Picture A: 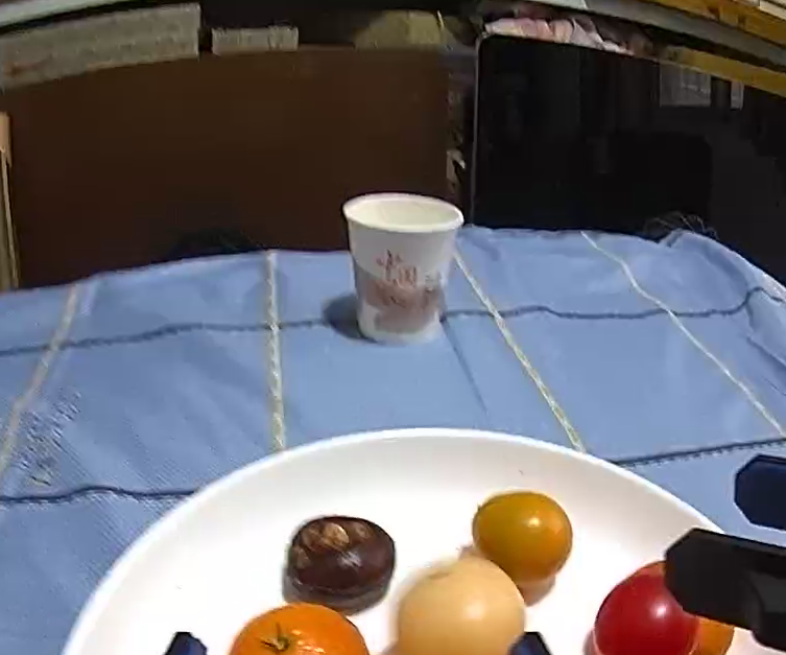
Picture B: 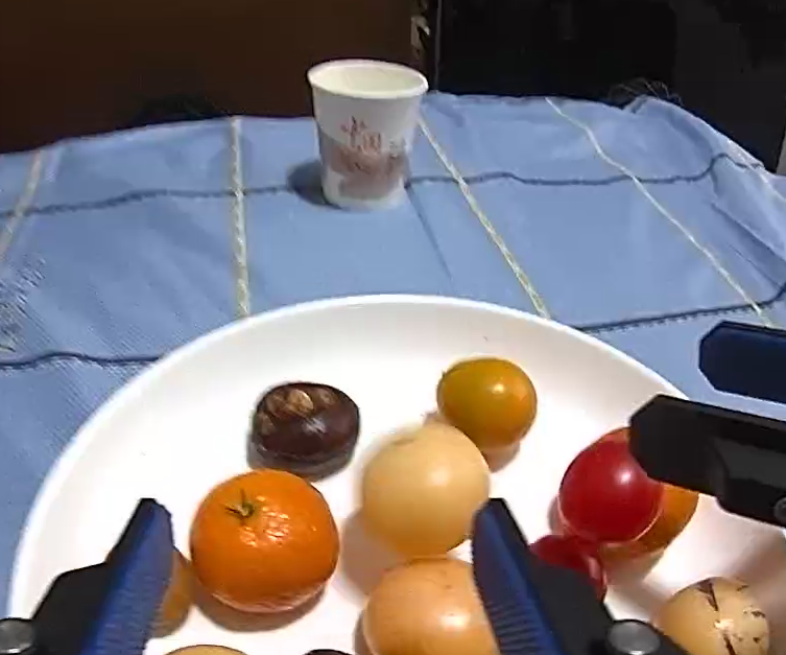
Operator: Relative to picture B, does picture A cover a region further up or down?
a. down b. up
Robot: b
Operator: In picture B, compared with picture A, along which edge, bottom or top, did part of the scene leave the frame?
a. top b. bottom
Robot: a
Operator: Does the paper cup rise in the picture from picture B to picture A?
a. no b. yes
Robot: a
